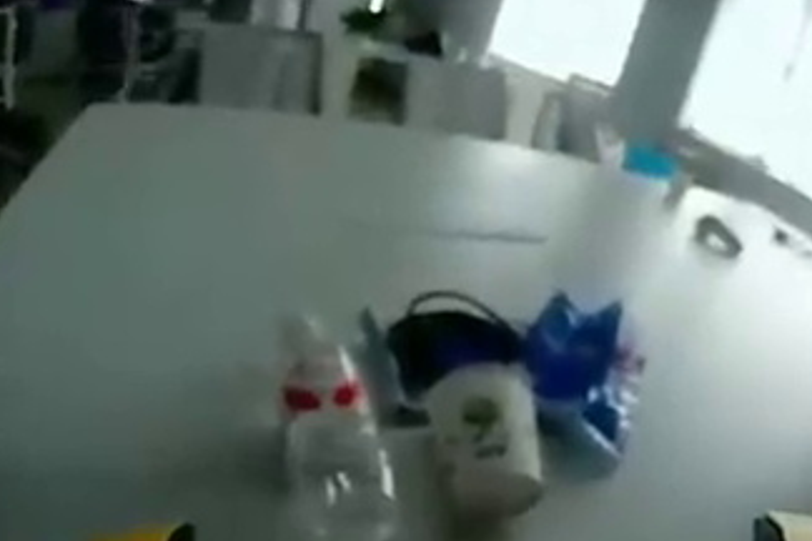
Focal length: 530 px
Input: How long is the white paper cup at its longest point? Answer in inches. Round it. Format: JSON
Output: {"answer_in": 4}
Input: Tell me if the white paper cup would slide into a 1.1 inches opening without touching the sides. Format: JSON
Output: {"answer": false}
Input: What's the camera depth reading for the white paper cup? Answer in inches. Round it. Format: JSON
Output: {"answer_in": 12}
